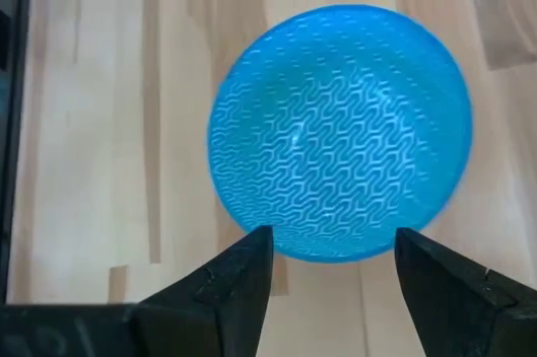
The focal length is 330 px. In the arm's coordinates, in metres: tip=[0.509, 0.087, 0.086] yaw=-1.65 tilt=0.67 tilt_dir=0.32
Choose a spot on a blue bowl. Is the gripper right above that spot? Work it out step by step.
Blue bowl: pixel (340, 125)
Spot straight below the gripper: (354, 247)
Gap right in the picture ≈ -0.006 m
Gap up in the picture ≈ 0.062 m
Picture right, in the arm's axes = (cos(yaw), sin(yaw)) = (cos(-1.65), sin(-1.65)) = (-0.079, -0.997)
Picture up, in the arm's axes = (-sin(yaw), cos(yaw)) = (0.997, -0.079)
Move = gap right · picture right + gap up · picture up = -0.006 · (-0.079, -0.997) + 0.062 · (0.997, -0.079) = (0.062, 0.001) m
Target = tip + move = (0.509, 0.087) + (0.062, 0.001) = (0.571, 0.088) m
Distance to move = √(0.062² + 0.001²) = 0.062 m
Lined up (within 0.02 m)? 0.062 ≥ 0.02, so no
